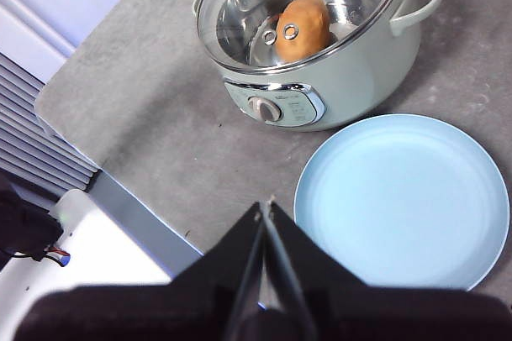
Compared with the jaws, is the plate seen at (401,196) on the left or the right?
right

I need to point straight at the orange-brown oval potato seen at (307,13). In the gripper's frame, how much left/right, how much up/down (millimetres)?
right by 49 millimetres / up by 49 millimetres

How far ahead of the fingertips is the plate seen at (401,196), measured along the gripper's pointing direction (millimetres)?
228 millimetres

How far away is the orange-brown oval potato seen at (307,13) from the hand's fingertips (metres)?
0.346 metres

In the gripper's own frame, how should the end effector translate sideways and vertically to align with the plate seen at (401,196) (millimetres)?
right by 141 millimetres / down by 125 millimetres

